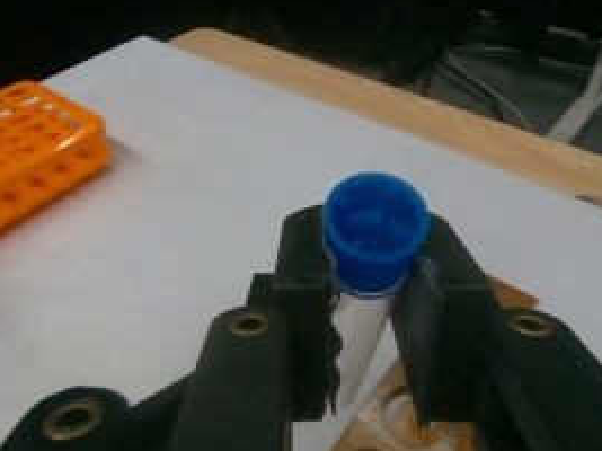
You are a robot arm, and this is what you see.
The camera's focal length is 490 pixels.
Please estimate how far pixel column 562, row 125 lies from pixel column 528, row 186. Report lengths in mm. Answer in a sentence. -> The distance separating pixel column 562, row 125 and pixel column 528, row 186 is roughly 1273 mm.
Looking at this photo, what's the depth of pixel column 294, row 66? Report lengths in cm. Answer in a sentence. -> Pixel column 294, row 66 appears at a camera distance of 58.2 cm.
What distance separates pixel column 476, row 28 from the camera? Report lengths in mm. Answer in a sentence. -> The camera is separated from pixel column 476, row 28 by 2012 mm.
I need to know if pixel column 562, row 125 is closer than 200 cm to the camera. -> Yes.
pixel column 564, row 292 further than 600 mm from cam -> No.
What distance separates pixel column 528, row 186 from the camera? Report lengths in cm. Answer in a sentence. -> From where the picture was taken, pixel column 528, row 186 is about 38.3 cm away.
